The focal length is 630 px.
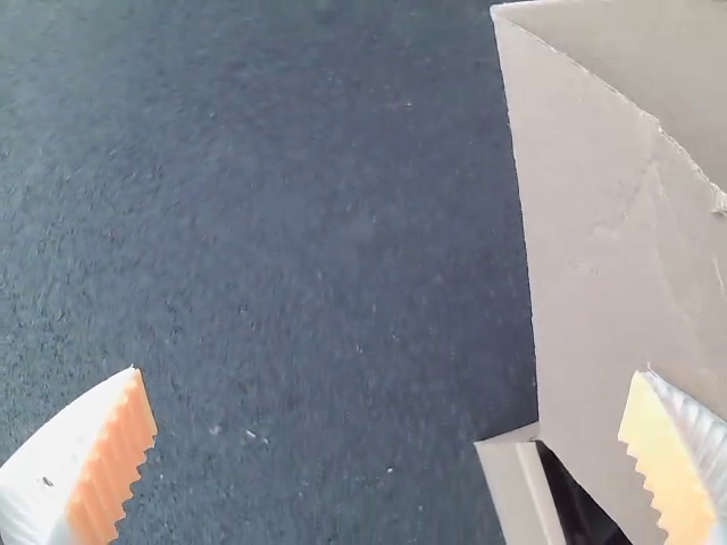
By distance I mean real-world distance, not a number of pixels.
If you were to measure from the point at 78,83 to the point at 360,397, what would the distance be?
246mm

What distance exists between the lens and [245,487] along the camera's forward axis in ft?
0.853

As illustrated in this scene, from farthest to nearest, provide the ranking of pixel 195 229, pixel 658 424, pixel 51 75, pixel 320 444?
pixel 51 75, pixel 195 229, pixel 320 444, pixel 658 424

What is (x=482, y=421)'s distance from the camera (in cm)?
27.2

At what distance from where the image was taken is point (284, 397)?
271 mm

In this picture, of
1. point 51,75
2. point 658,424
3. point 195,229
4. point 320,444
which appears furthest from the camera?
point 51,75

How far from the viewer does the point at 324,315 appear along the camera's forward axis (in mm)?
282

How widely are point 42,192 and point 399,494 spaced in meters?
0.245

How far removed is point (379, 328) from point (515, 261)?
0.071 metres

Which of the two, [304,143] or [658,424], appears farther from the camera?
[304,143]

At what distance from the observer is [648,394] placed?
0.119 metres

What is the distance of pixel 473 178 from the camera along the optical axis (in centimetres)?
30.2

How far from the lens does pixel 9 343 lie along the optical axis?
27.1cm

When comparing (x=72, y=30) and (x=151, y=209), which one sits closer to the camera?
(x=151, y=209)

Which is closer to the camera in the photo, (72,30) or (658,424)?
(658,424)

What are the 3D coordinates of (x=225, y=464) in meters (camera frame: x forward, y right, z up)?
(0.262, -0.075, -0.081)

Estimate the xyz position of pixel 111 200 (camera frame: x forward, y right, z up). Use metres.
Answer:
(0.293, -0.145, 0.043)

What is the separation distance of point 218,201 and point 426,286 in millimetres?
109

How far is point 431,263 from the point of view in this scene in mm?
290

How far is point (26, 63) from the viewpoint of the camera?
0.317 meters

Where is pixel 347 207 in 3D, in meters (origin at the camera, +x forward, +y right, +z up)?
(0.296, -0.021, 0.036)

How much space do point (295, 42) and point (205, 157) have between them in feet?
0.273

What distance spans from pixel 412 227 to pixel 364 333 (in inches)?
2.16
